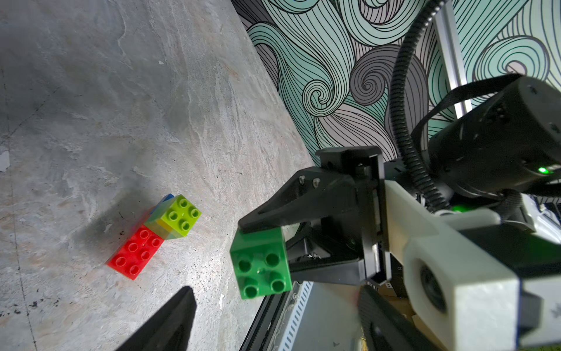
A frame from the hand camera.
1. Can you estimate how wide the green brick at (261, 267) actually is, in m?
0.033 m
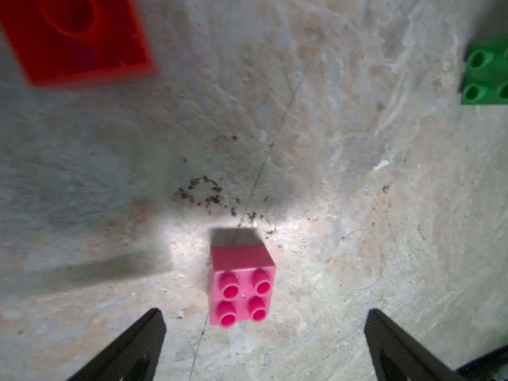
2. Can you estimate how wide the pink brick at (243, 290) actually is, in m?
0.031 m
